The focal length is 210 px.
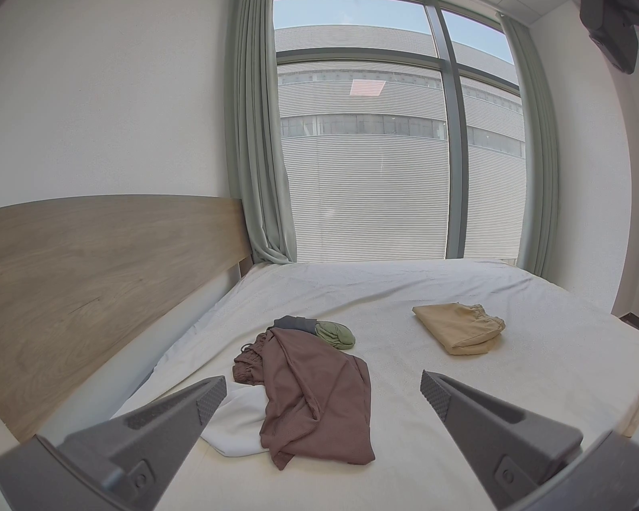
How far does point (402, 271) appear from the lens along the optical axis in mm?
1220

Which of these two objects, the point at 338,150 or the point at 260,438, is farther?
the point at 338,150

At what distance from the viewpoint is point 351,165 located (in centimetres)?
147.8

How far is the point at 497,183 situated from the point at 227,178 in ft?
6.792

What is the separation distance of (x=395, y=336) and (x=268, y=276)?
2.660ft

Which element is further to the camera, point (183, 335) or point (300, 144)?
point (300, 144)

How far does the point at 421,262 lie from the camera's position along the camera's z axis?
1394mm

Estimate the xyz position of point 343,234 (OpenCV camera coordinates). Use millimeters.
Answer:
(186, -159, 1581)

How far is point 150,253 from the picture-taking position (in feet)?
1.788

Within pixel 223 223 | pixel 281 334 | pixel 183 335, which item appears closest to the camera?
pixel 281 334

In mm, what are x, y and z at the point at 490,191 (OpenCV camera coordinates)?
(1402, -551, 1387)

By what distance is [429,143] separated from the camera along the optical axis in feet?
4.704

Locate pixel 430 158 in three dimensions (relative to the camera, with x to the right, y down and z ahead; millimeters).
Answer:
(871, -782, 1458)

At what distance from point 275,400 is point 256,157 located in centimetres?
133.9

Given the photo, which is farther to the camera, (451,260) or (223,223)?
(451,260)

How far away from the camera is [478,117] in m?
1.268

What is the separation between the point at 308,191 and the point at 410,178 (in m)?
0.791

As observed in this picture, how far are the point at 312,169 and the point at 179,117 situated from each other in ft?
3.075

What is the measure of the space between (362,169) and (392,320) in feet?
3.886

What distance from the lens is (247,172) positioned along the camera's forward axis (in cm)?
127.0

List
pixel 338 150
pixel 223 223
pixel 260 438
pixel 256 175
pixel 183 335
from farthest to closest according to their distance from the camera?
pixel 338 150 → pixel 256 175 → pixel 223 223 → pixel 183 335 → pixel 260 438

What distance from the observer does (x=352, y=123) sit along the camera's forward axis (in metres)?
1.411

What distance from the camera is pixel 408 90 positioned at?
133.7 cm
